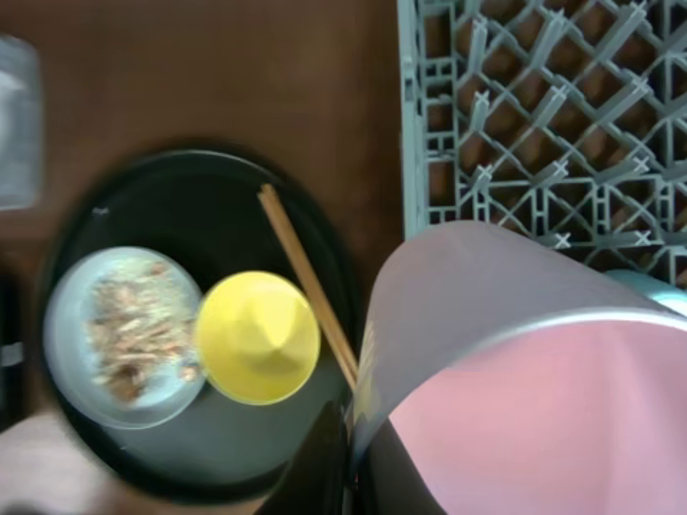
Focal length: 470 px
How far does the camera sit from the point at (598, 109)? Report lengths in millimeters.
approximately 395 millimeters
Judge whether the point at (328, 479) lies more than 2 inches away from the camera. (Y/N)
Y
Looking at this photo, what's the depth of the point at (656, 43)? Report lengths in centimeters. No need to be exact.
approximately 39 centimeters
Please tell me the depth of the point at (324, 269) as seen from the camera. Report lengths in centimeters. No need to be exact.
approximately 45 centimeters
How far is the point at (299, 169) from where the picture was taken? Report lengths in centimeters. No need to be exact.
approximately 46 centimeters
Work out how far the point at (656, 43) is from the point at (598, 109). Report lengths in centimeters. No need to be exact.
approximately 7 centimeters
